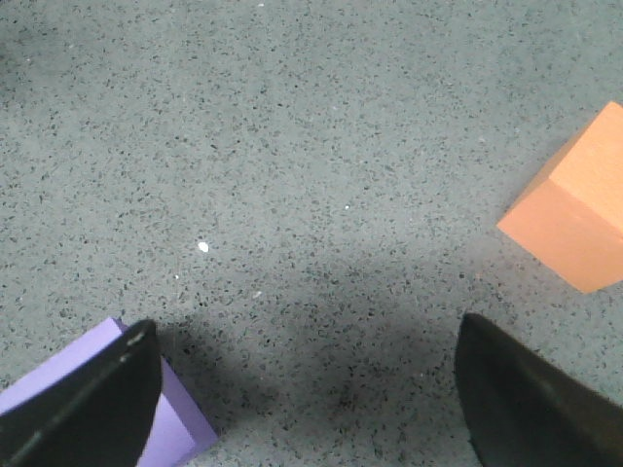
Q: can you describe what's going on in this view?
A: a grey speckled surface is seen from above, with an orange block at the right edge and a purple block at the lower left, both partly cut off by the frame. two dark, blurry gripper fingers poke in from the bottom, and the middle of the surface is mostly empty.
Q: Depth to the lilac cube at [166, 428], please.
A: 174 mm or so.
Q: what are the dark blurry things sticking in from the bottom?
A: the gripper's fingers
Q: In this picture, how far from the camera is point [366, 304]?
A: 256 mm.
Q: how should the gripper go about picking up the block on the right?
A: center the gripper over it first, then turn the fingers to line up with two opposite flat sides before closing gently.
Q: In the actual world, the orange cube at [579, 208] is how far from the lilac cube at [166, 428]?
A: That's roughly 196 mm.
